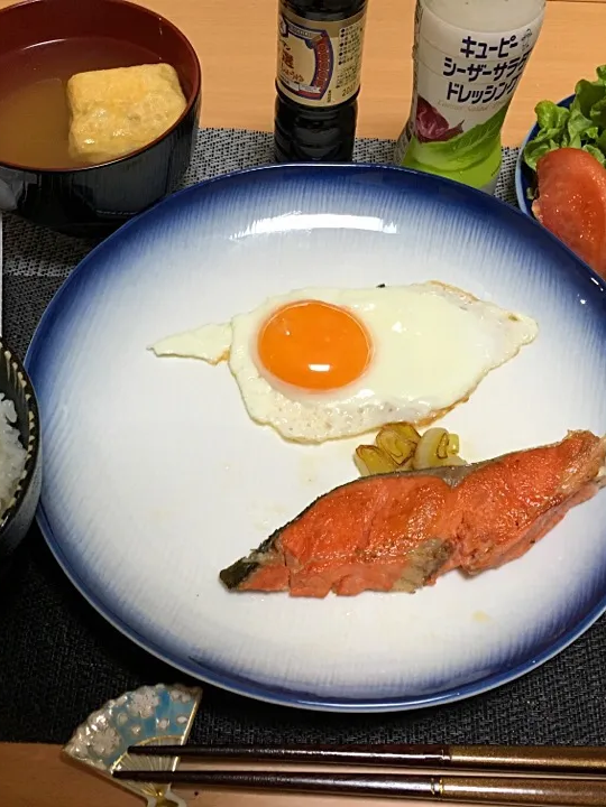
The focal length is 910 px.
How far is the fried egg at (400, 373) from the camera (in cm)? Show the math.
Endpoints: (151, 347), (535, 325)
Real span ≈ 15.3 cm
Apparent span = √((535 - 151)² + (347 - 325)²) = 385 px
Depth = focal length · real span / apparent span = 910 · 15.3 / 385 = 36.2 cm
